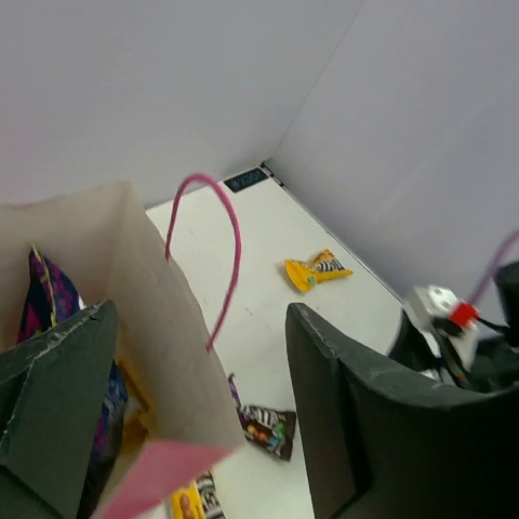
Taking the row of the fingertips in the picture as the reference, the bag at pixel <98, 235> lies above it.
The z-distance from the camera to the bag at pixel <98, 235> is 13.8 inches.
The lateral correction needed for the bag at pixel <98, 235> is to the left.
